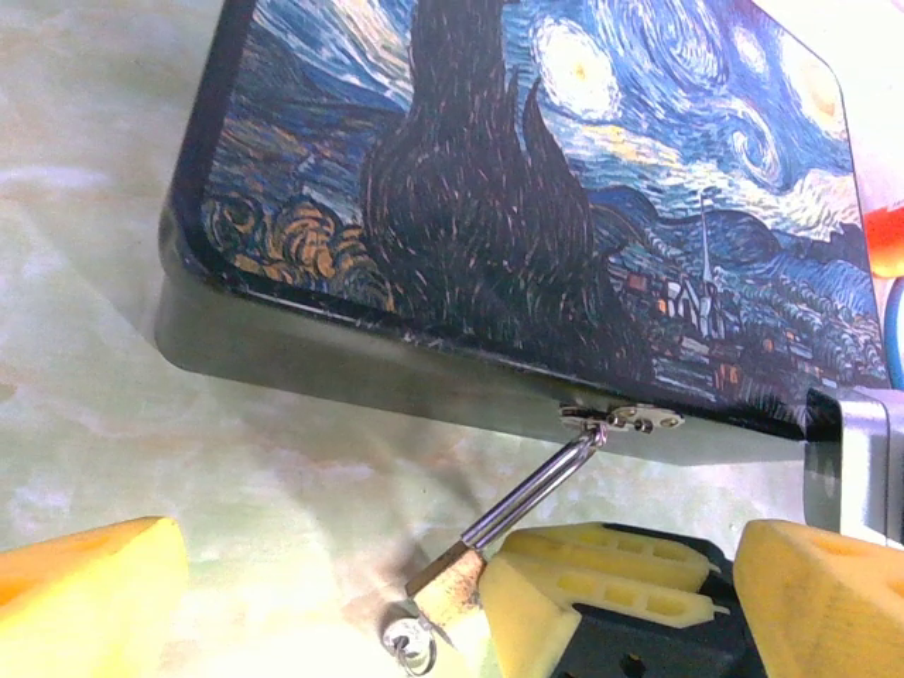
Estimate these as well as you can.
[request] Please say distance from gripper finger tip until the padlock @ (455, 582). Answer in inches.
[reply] 4 inches
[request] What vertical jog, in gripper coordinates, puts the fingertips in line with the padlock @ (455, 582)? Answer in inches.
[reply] down: 3 inches
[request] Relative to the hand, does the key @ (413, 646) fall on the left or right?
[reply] left
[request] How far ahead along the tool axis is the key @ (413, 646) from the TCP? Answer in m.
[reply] 0.04 metres
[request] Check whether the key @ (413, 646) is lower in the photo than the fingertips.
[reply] yes
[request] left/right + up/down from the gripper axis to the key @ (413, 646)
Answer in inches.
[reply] left: 1 inch, down: 4 inches
